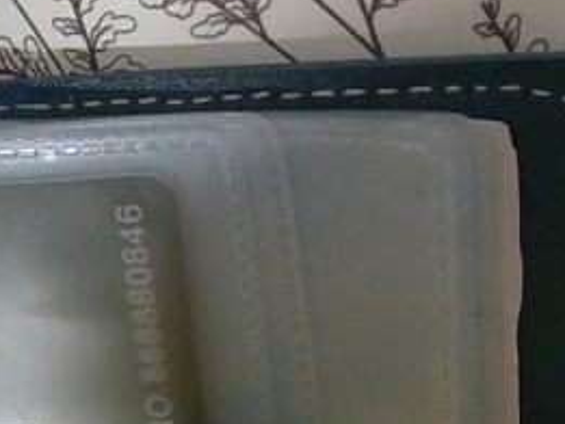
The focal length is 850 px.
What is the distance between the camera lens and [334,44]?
3.16 inches

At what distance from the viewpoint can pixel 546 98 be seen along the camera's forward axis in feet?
0.242

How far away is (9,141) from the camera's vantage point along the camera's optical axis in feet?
0.278

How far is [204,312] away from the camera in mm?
86

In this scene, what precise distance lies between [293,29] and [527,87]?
22mm

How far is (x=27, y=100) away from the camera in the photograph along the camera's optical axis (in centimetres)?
8.8

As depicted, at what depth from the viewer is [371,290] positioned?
0.082m

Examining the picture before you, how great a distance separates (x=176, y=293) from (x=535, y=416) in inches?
1.44

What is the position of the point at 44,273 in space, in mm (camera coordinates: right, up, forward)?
(-25, -6, 88)

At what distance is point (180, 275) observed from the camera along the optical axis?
0.280ft

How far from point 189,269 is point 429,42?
0.032 m

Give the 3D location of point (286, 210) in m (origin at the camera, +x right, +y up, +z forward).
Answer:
(0.000, 0.000, 0.082)

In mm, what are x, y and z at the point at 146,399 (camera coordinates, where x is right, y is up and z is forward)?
(-15, -20, 91)

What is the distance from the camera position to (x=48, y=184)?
0.278 feet

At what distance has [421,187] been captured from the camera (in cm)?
7.7

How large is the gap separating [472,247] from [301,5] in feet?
0.090
